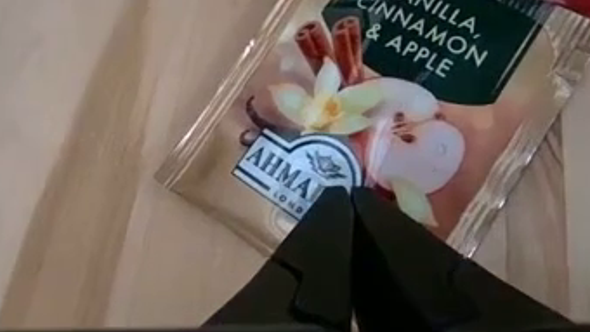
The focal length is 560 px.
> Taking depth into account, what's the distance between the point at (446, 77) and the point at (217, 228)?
4.9 cm
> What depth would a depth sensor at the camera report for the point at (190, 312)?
10.2 cm
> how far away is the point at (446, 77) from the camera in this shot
9.7 cm
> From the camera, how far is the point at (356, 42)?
10.3 cm
